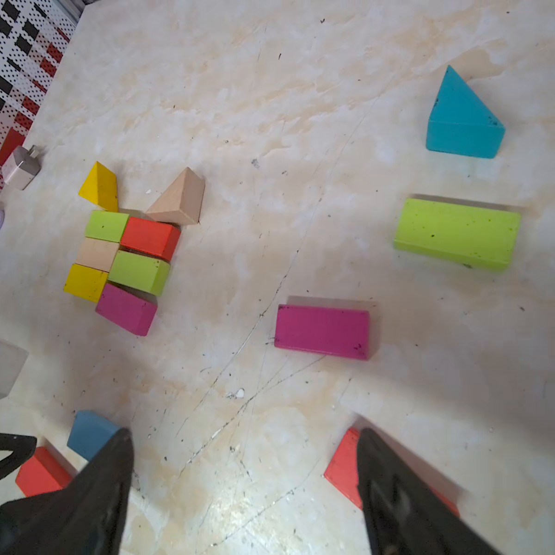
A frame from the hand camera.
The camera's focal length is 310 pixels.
Which direction, right or left as seen in the image, should the magenta block at (312, 328) be nudged to get it closer to the blue brick at (466, 132)?

right

Is pulling the magenta block at (312, 328) to the right in the photo a way to move it away from the blue brick at (466, 132)?

no

Does a band rising from the image's bottom edge touch the magenta block at (312, 328) before it touches the blue brick at (466, 132)?

yes

